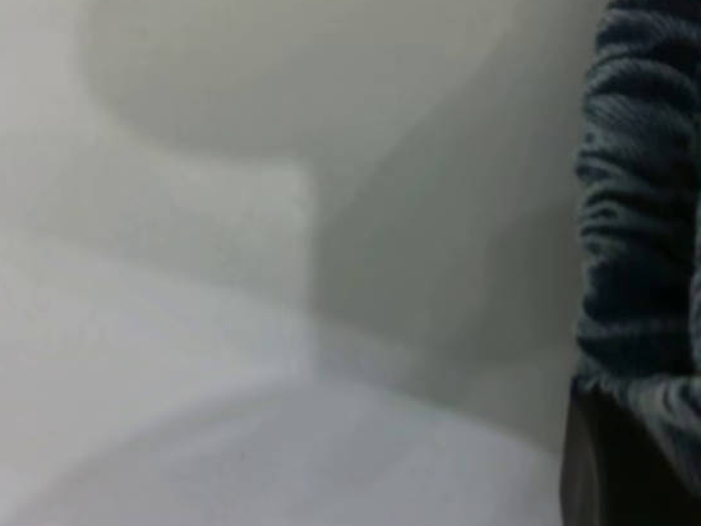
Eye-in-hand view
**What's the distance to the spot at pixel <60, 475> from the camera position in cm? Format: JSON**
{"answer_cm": 13.2}

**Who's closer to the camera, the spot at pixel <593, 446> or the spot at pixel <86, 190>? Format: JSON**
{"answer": "spot at pixel <593, 446>"}

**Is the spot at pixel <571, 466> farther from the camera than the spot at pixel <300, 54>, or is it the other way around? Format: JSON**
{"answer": "spot at pixel <300, 54>"}

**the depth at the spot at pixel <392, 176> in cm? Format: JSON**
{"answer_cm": 12.7}

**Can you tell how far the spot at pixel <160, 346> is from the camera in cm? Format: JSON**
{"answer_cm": 12.9}

